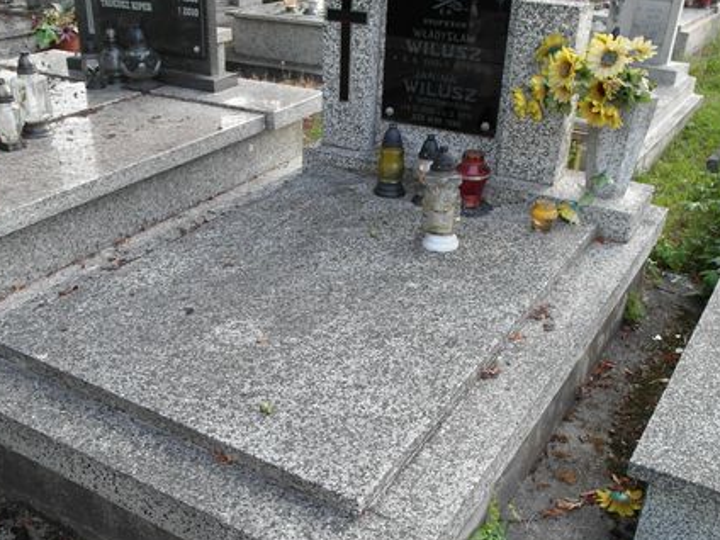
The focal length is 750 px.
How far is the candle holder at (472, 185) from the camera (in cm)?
270.3
